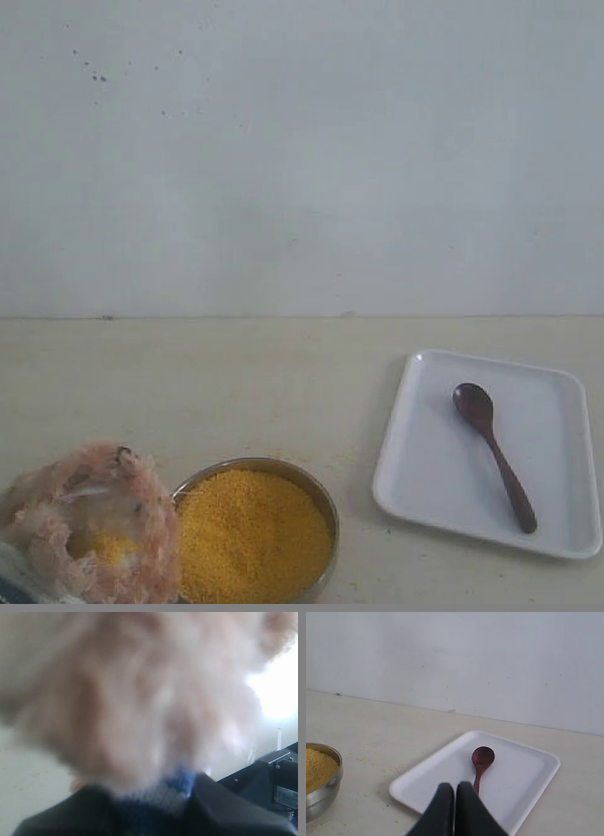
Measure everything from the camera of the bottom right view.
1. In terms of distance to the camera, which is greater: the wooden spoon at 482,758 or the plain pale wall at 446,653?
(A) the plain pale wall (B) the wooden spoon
A
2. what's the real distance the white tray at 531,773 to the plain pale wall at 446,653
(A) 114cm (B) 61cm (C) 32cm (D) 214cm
C
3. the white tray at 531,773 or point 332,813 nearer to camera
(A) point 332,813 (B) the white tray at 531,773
A
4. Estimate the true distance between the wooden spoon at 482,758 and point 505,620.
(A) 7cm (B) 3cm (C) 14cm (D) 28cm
D
